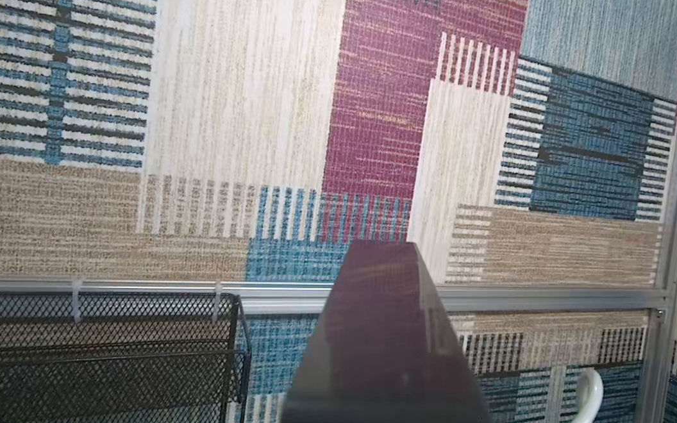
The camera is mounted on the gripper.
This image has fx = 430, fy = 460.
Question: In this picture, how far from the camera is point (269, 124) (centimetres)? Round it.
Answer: 50 cm.

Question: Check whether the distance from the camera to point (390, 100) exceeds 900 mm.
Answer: No.

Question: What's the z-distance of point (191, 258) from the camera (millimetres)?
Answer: 497 mm.

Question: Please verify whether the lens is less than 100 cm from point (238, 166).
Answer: Yes.

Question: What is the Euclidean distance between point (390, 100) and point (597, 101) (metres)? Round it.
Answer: 0.39 m.

